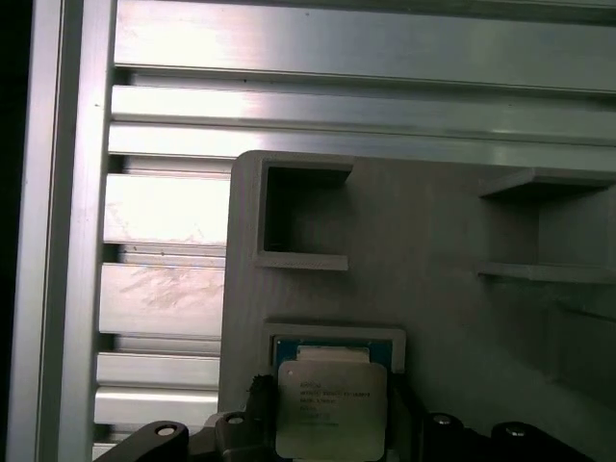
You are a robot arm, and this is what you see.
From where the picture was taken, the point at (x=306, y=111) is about 17 centimetres away.
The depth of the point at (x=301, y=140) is 17 centimetres.
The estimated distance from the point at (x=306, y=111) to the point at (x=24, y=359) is 17 centimetres.
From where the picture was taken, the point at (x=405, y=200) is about 16 centimetres away.
